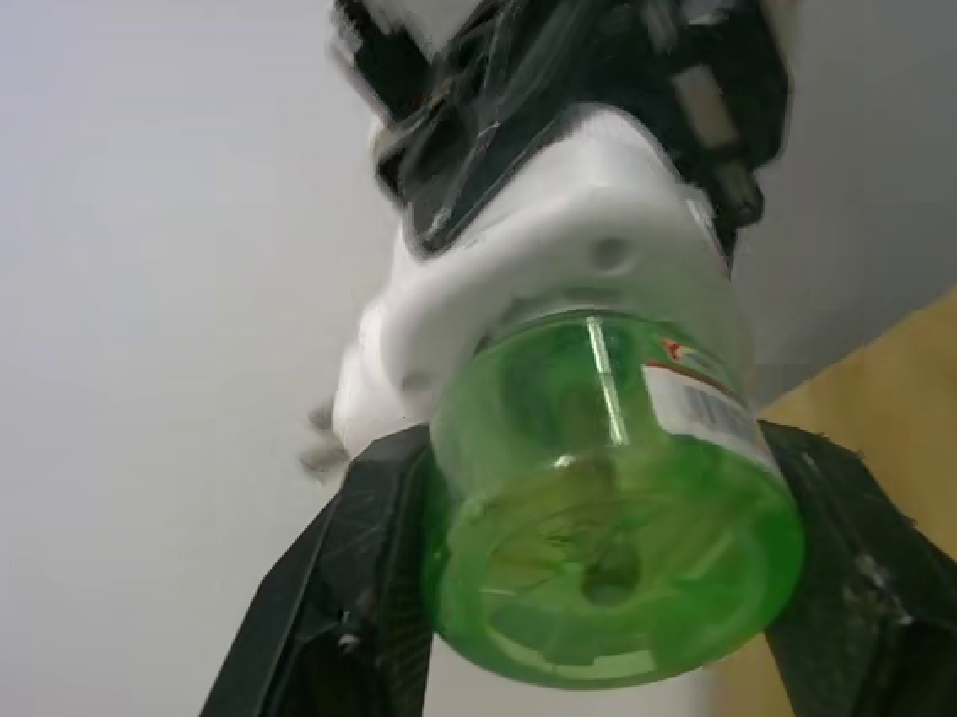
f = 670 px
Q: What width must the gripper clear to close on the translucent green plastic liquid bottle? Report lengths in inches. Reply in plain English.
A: In reality, the translucent green plastic liquid bottle is 1.5 inches wide.
